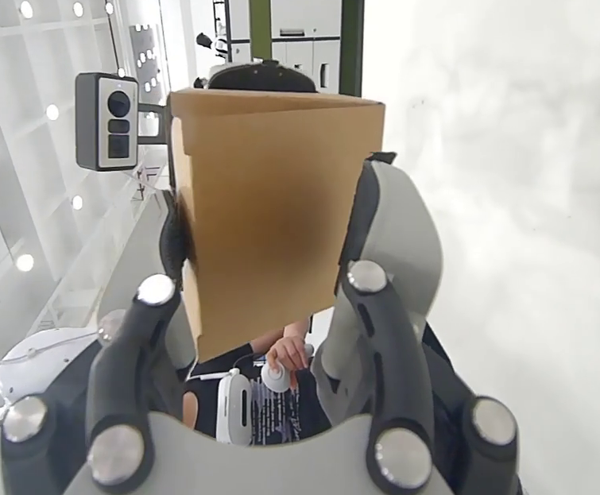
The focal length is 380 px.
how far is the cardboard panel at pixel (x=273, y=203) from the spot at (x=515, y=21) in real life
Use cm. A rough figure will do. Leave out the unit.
24
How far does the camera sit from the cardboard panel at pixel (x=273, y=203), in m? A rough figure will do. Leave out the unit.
0.13
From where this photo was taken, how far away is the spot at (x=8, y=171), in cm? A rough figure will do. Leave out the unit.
358
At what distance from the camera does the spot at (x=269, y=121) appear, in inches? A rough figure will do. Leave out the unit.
5
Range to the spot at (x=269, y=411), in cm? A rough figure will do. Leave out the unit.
88
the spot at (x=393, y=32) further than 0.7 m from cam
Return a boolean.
False
